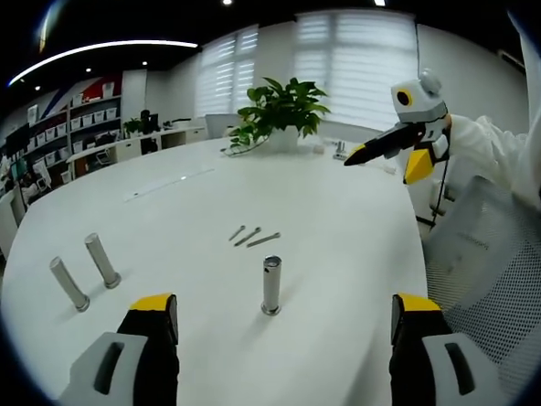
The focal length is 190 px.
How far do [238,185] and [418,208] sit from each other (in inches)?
89.72

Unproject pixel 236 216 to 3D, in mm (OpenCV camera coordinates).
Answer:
(-58, 22, 324)

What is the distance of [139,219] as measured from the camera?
0.294m

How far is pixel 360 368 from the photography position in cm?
10.2

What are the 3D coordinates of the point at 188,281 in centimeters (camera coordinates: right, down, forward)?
(-9.2, 8.5, 18.9)

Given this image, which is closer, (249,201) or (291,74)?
(249,201)

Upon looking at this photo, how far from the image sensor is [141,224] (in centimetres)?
28.1

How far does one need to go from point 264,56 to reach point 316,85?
1.041 m

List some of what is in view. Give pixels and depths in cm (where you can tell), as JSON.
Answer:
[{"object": "lone pin", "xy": [270, 284], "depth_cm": 14.4}, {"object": "mesh chair", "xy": [488, 255]}]

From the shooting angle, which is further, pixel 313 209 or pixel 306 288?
pixel 313 209

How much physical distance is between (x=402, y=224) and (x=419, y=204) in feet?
6.885

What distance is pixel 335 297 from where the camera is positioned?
0.581 feet

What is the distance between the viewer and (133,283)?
16.9cm

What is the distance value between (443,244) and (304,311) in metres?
0.253

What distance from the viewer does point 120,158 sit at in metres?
1.990

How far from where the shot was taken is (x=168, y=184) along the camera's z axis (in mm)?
455

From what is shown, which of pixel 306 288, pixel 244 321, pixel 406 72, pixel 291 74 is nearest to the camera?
pixel 244 321

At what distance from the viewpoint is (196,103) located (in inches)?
136.66
